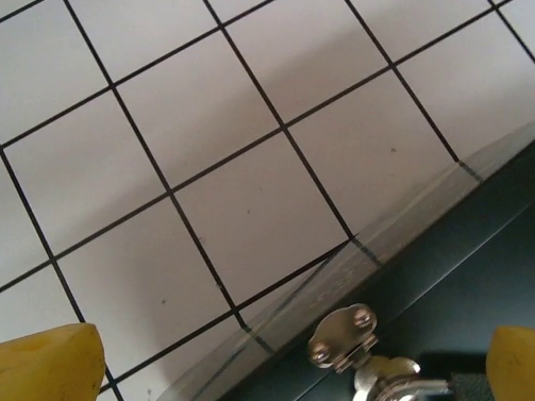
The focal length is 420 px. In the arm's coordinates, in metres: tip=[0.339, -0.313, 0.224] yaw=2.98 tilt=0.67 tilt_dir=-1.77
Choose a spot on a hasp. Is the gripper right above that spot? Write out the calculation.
Hasp: pixel (344, 334)
Spot straight below the gripper: (291, 328)
Offset right in the image ≈ 0.015 m
Offset up in the image ≈ -0.002 m
Image right, in the arm's axes = (cos(yaw), sin(yaw)) = (cos(2.98), sin(2.98)) = (-0.987, 0.161)
Image up, in the arm's axes = (-sin(yaw), cos(yaw)) = (-0.161, -0.987)
Move = offset right × image right + offset up × image up = 0.015 × (-0.987, 0.161) + (-0.002) × (-0.161, -0.987) = (-0.014, 0.004) m
New position = tip + move = (0.339, -0.313) + (-0.014, 0.004) = (0.325, -0.309) m
Length of the move = √((-0.014)² + 0.004²) = 0.015 m
Lined up (within 0.02 m)? 0.015 < 0.02, so yes
